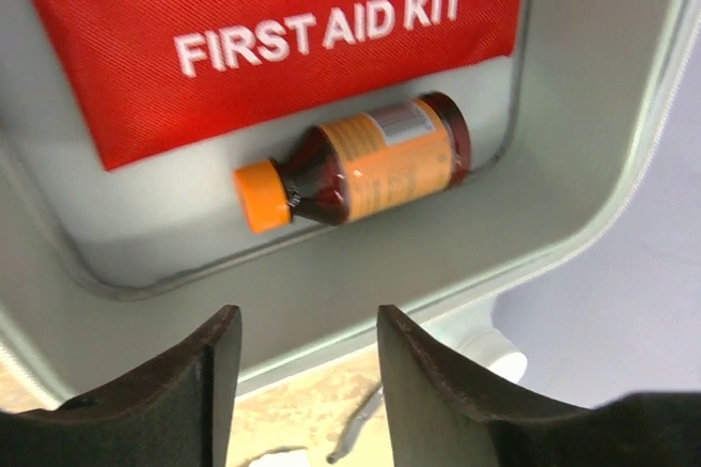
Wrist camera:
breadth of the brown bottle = 4.1 cm.
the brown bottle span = 10.0 cm.
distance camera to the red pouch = 17.7 cm.
